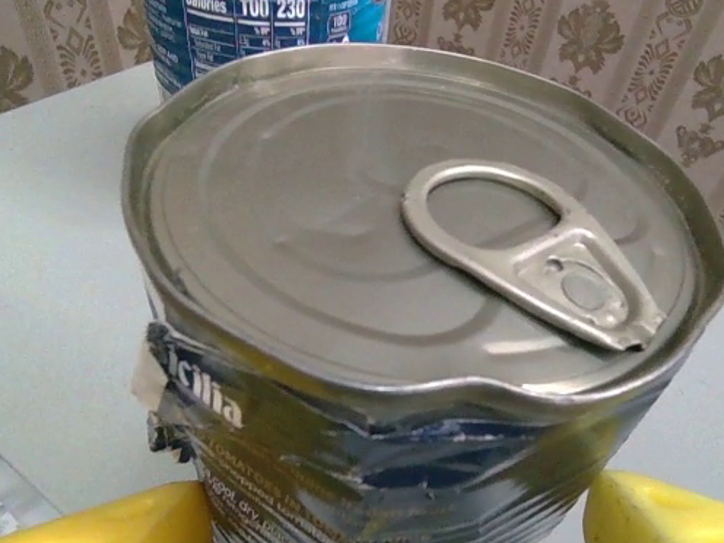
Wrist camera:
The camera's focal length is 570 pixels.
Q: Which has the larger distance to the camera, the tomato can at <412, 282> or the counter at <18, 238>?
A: The counter.
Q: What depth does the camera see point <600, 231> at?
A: 7.0 centimetres.
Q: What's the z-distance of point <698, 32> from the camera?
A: 51.2 centimetres.
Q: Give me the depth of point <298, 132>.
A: 8.0 centimetres.
